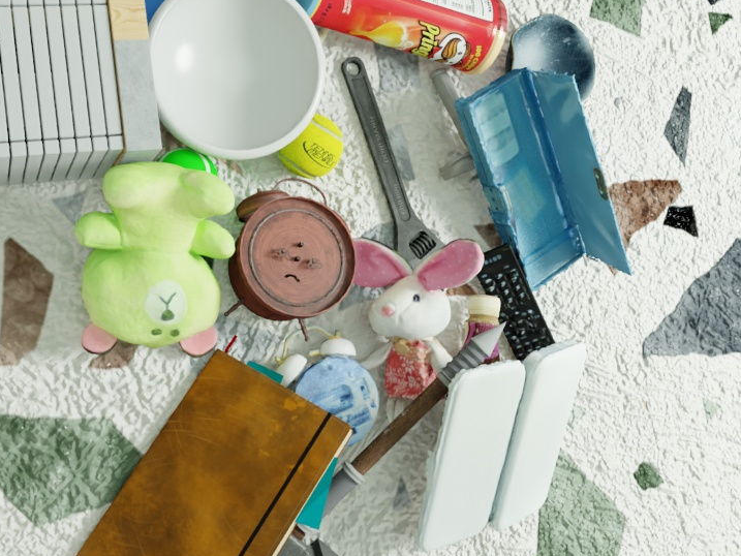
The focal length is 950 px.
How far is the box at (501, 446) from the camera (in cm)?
93.2
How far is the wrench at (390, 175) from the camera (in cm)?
100.8
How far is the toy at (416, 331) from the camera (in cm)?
95.4
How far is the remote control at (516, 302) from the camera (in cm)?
102.2
